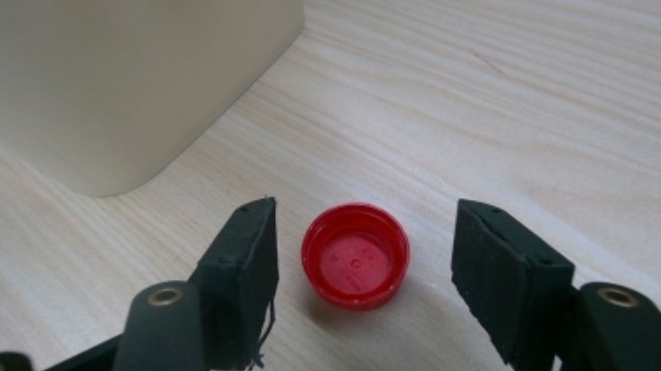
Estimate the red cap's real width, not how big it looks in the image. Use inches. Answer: Around 1.3 in
